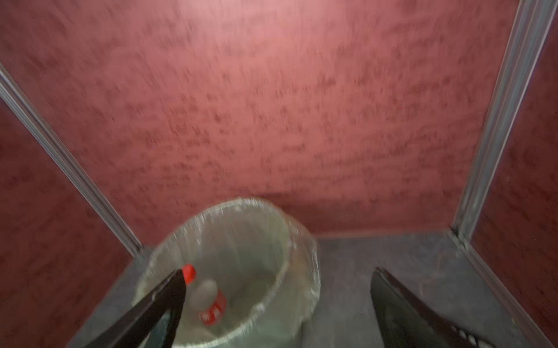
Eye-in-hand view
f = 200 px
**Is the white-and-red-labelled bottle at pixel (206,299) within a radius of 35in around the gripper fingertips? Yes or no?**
yes

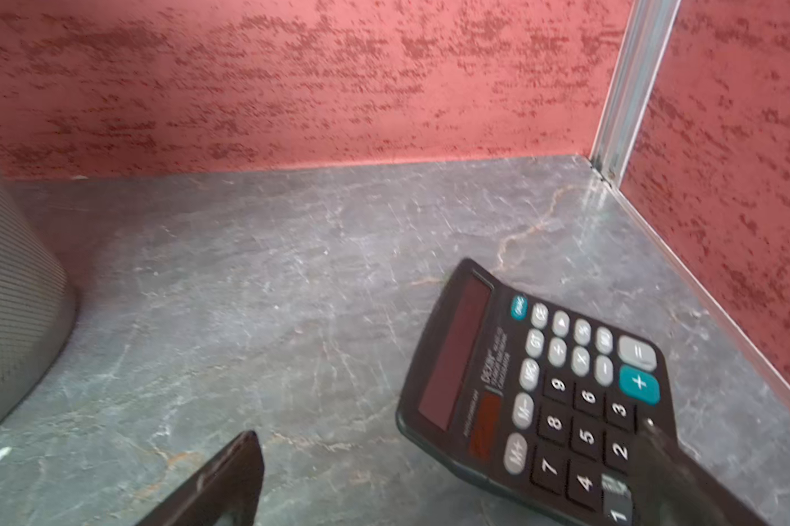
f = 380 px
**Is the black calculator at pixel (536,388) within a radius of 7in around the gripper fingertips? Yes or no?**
yes

